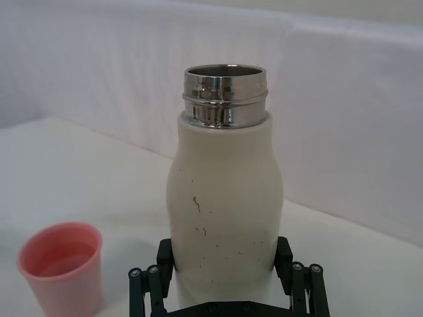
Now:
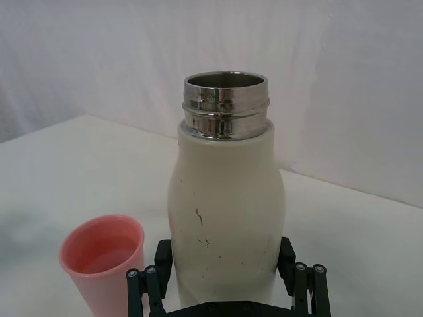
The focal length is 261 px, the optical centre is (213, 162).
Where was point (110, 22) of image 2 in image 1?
[85, 31]
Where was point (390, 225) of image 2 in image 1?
[327, 240]
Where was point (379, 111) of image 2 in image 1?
[323, 140]
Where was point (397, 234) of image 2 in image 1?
[332, 248]
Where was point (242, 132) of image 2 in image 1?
moved
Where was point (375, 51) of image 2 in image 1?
[321, 89]
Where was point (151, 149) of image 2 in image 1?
[118, 157]
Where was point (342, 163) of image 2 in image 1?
[292, 182]
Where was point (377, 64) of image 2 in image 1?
[322, 99]
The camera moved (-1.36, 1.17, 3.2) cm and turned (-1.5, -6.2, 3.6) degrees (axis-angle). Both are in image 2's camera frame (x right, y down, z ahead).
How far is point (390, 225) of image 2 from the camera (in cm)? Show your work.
Match in image 1: (327, 240)
Lens distortion: small
Without the rotation = (327, 240) rotated by (1.5, 6.2, -3.6) degrees = (366, 228)
Parallax in x = 366 - 390 = -24 px
Pixels from centre = 366 - 213 = 153 px
Depth = (focal length * move right - pixels from centre * move ahead) / parallax = (261 * (-1.36) - 153 * 3.2) / (-24) = (-354.96 - 489.6) / (-24) = -844.56 / (-24) = 35.2 cm
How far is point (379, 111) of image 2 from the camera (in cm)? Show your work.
Match in image 1: (323, 140)
Lens distortion: small
Without the rotation = (323, 140) rotated by (1.5, 6.2, -3.6) degrees = (356, 124)
Parallax in x = 356 - 379 = -23 px
Pixels from centre = 356 - 213 = 143 px
Depth = (focal length * move right - pixels from centre * move ahead) / parallax = (261 * (-1.36) - 143 * 3.2) / (-23) = (-354.96 - 457.6) / (-23) = -812.56 / (-23) = 35.3 cm
